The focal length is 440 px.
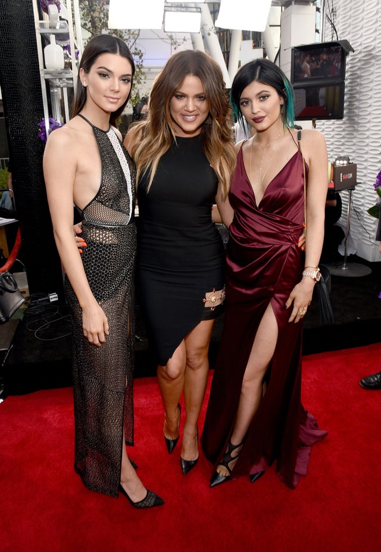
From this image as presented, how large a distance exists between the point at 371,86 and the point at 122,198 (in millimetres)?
4149

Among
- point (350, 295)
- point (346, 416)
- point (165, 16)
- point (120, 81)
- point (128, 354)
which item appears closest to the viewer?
point (120, 81)

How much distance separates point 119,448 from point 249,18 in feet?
17.0

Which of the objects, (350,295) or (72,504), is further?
(350,295)

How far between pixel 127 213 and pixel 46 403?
1566 mm

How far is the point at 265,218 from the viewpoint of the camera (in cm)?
176

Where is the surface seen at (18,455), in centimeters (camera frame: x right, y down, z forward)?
(-84, 88, 216)

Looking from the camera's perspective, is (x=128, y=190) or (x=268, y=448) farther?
(x=268, y=448)

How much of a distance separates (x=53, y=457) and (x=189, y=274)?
3.76 ft

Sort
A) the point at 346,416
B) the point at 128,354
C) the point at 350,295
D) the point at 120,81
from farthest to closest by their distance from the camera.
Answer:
the point at 350,295 > the point at 346,416 > the point at 128,354 > the point at 120,81

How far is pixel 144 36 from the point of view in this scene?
11109 millimetres

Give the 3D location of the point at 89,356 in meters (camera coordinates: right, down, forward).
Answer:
(-0.37, 0.30, 1.63)

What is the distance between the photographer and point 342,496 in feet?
6.13

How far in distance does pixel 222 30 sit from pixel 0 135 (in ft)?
16.9

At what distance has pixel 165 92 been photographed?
1.74m

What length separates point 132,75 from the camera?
62.2 inches

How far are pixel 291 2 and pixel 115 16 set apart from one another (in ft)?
7.41

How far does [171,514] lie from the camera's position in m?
1.80

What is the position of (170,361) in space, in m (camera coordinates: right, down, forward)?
(-0.09, 0.37, 1.91)

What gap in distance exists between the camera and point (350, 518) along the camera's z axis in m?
1.76

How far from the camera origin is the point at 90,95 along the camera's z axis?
4.91 feet

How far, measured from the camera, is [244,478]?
2000 mm

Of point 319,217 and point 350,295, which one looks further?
point 350,295
